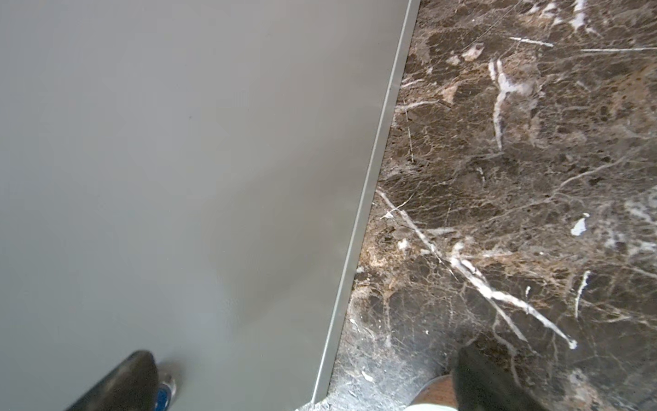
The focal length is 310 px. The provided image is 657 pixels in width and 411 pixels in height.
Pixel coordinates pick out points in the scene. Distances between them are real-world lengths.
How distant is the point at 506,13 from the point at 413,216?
17.1 cm

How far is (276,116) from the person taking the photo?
6.84 inches

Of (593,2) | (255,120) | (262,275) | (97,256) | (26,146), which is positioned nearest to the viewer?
(26,146)

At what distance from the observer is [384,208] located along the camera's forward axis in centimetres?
28.2

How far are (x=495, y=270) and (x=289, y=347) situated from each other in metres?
0.15

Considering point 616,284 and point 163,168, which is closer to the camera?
point 163,168

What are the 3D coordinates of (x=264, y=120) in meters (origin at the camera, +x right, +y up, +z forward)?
(-0.036, 0.044, 0.166)

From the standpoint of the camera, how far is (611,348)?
0.647 ft

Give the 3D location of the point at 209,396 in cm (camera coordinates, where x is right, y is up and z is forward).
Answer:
(-6.5, -9.6, 16.7)

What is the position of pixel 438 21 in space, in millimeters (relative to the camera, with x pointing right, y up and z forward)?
(100, 159, 287)

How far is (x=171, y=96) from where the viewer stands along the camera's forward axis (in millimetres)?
121

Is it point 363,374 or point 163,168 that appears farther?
point 363,374

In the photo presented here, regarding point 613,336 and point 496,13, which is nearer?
point 613,336

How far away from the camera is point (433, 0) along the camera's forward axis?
29.2 centimetres

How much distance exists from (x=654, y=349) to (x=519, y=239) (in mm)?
80

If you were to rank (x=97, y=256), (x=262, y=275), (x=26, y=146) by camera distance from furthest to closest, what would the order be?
1. (x=262, y=275)
2. (x=97, y=256)
3. (x=26, y=146)

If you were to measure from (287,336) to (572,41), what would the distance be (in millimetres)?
282

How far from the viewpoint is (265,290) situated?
19.1cm

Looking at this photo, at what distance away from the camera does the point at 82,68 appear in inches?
3.68

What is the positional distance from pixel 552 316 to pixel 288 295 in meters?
0.17

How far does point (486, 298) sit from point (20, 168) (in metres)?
0.26

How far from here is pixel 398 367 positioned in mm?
253

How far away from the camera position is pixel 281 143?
18.0 cm
